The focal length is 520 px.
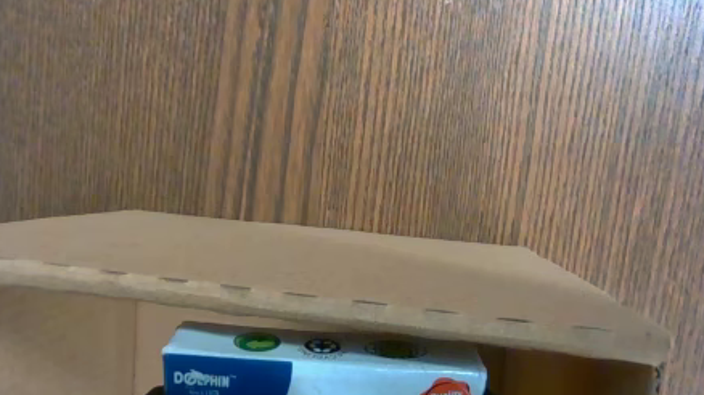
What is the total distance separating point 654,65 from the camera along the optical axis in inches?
6.42

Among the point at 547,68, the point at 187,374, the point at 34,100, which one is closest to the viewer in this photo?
the point at 187,374

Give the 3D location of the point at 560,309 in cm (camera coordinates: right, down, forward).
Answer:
(3.3, 1.8, 8.4)

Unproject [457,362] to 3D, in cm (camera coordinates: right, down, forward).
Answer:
(1.6, 2.6, 8.1)

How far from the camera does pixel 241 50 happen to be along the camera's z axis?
0.178 meters

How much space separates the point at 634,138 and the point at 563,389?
95 millimetres

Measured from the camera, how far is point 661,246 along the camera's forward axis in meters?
0.164

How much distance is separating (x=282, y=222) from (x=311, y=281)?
3.57 inches

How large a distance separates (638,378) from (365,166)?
113mm

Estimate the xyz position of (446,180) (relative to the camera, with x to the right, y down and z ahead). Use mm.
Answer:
(30, -5, 171)

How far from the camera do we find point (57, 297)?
143mm

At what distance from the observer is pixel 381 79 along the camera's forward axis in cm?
17.3

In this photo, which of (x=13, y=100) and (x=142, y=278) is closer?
(x=142, y=278)

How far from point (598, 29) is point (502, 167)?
0.050 m

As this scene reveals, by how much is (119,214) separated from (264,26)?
0.262 ft

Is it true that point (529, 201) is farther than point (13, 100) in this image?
No

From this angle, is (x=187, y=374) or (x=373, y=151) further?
(x=373, y=151)

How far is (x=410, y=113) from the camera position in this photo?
17.2cm

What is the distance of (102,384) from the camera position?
16.7cm

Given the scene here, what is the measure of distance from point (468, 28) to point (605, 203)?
0.227 feet

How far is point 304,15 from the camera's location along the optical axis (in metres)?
0.175

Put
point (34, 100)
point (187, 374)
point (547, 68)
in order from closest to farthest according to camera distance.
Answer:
point (187, 374) < point (547, 68) < point (34, 100)

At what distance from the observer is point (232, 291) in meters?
0.078
